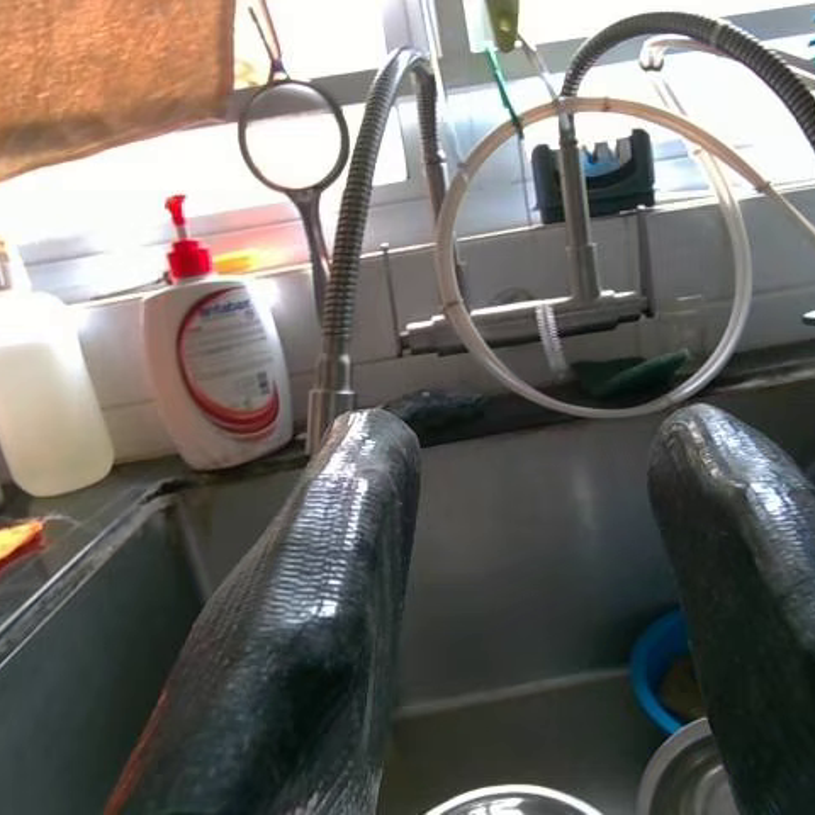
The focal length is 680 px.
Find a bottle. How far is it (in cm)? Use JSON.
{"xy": [214, 352], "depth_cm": 45.7}
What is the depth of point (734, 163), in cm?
43.7
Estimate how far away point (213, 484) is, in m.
0.469
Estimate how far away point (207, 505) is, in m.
0.468
